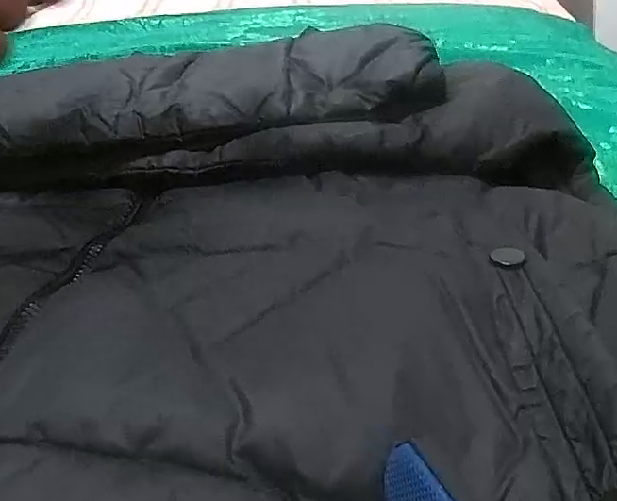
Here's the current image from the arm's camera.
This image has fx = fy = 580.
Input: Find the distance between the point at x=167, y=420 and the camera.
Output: 15.7cm.
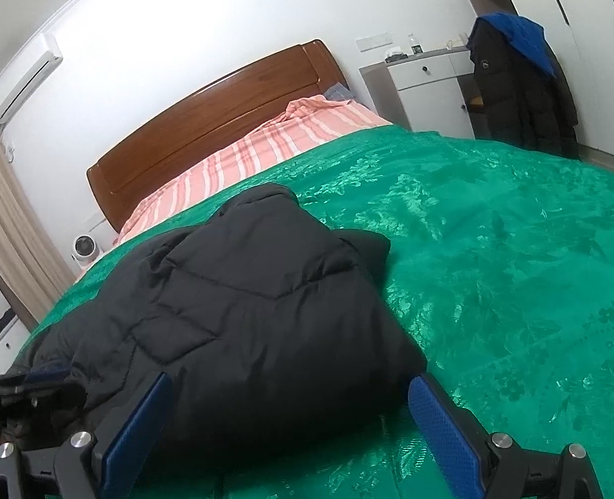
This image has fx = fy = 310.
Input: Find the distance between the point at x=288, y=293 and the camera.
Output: 14.3cm.
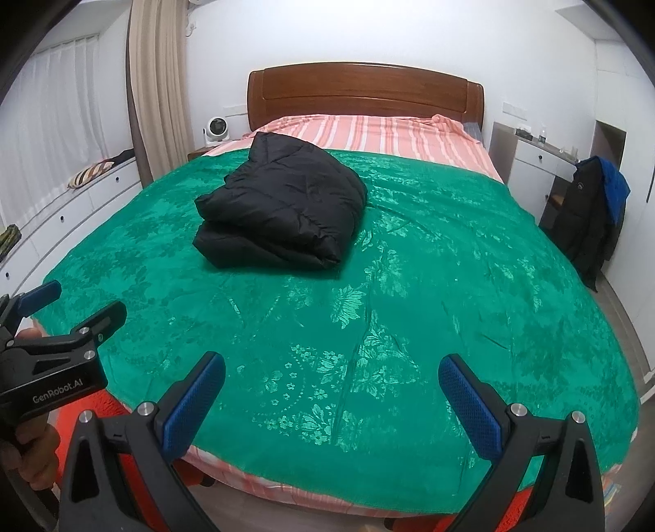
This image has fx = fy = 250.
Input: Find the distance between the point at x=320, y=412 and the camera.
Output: 23.8cm.
